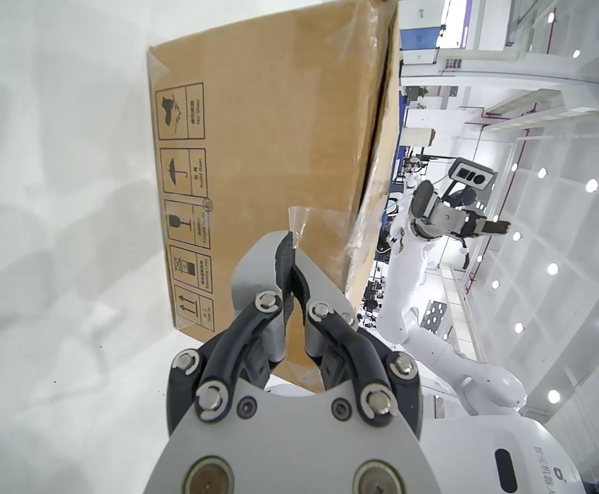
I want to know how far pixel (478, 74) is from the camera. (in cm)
447.3
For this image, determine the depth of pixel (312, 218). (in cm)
13.0
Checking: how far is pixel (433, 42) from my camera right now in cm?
435.2
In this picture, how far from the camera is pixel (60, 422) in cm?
13.8
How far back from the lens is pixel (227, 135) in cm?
13.8
